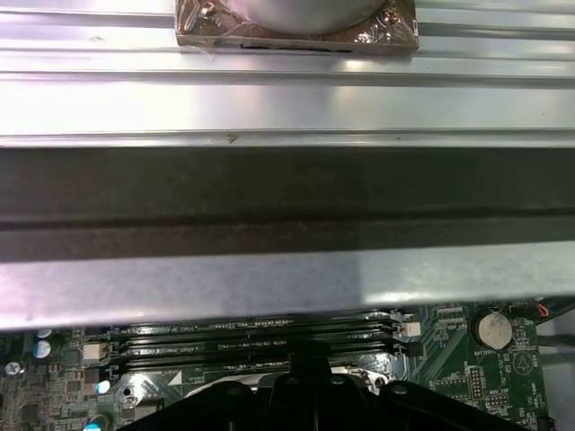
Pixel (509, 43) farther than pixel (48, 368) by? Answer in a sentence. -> Pixel (509, 43) is 8.1 cm farther back.
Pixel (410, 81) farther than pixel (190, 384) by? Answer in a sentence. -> Pixel (410, 81) is 6.2 cm farther back.
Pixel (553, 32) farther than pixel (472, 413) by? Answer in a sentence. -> Pixel (553, 32) is 16.0 cm farther back.
